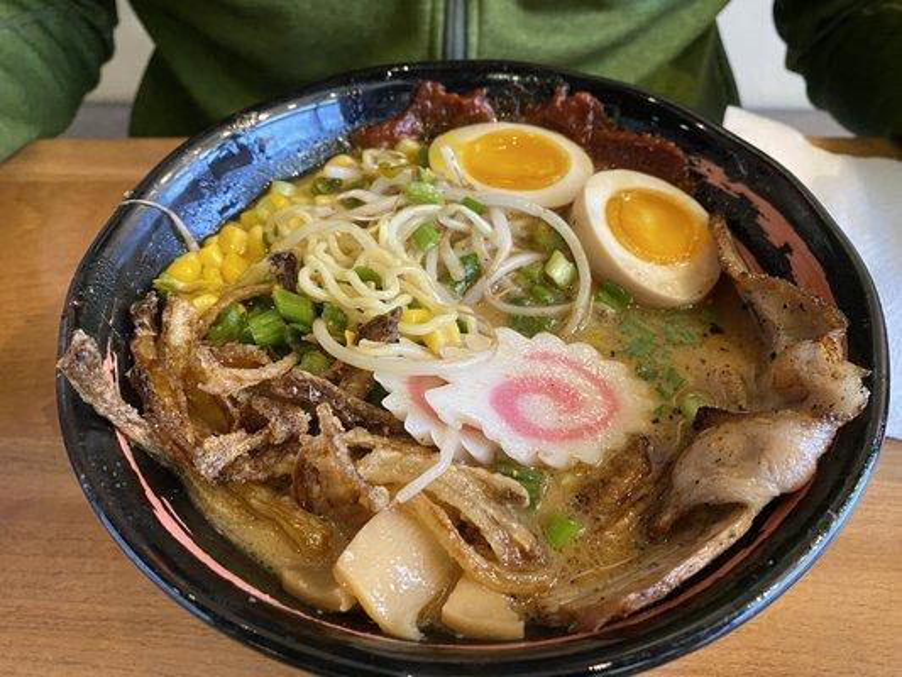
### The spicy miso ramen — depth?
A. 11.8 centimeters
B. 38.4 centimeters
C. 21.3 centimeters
B.

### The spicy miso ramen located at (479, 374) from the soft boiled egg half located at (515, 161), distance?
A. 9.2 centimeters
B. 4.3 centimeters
A.

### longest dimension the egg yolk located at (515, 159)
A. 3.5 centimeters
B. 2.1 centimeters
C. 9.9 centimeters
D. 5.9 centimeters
A.

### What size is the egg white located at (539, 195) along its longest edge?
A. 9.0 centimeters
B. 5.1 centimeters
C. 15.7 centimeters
B.

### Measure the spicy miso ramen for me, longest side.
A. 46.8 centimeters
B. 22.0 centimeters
B.

